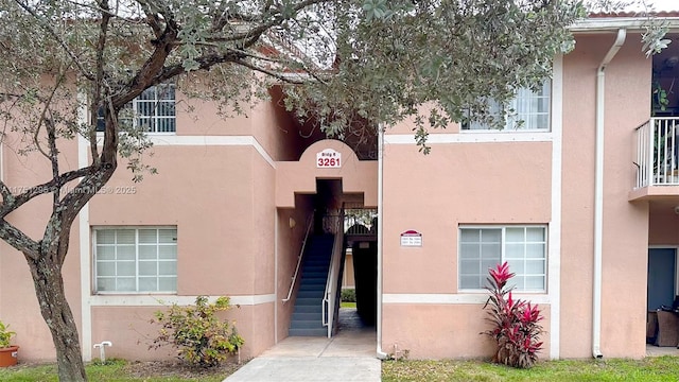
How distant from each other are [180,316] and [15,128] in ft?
12.1

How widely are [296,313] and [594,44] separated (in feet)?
26.2

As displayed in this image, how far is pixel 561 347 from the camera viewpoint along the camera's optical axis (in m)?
7.79

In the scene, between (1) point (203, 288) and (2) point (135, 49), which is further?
(1) point (203, 288)

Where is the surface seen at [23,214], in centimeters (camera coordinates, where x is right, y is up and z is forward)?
(-536, -41, 779)

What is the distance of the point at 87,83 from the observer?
233 inches

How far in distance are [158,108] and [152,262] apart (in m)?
2.64

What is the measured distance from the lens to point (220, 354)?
7.26m

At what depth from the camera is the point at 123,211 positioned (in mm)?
7797

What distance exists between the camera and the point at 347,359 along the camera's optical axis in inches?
309

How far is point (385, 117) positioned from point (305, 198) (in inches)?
274

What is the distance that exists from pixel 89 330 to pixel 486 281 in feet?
22.4

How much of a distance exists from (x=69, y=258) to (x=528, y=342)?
25.3 ft

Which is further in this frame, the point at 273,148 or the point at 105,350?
the point at 273,148

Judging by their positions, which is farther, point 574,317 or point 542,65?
point 574,317

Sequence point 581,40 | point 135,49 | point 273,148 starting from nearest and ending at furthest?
point 135,49
point 581,40
point 273,148

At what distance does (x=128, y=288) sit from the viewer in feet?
26.0

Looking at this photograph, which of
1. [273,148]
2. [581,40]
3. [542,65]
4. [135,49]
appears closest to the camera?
[542,65]

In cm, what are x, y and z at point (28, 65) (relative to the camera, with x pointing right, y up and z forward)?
(-391, 158, 577)

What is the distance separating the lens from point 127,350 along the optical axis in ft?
25.4

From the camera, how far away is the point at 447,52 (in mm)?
4086

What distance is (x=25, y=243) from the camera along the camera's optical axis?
14.9 ft

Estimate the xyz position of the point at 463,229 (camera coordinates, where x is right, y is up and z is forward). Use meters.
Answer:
(2.16, -0.68, 8.01)
